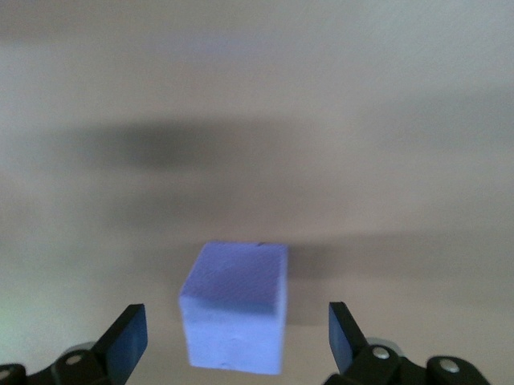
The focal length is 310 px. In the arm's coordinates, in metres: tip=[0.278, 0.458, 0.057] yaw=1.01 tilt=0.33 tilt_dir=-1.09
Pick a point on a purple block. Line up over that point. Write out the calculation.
Purple block: at (233, 301)
Where the gripper would land: (244, 287)
Error right in the image: about -0.005 m
Error up in the image: about -0.003 m
Image right, in the arm's axes = (cos(yaw), sin(yaw)) = (cos(1.01), sin(1.01)) = (0.532, 0.847)
Image up, in the arm's axes = (-sin(yaw), cos(yaw)) = (-0.847, 0.532)
Move = error right * image right + error up * image up = -0.005 * (0.532, 0.847) + (-0.003) * (-0.847, 0.532) = (0.000, -0.006) m
New position = tip + move = (0.278, 0.458) + (0.000, -0.006) = (0.278, 0.452) m
Length of the move = sqrt(0.000^2 + (-0.006)^2) = 0.006 m
Lined up to begin with (within 0.02 m)? 0.006 < 0.02, so yes
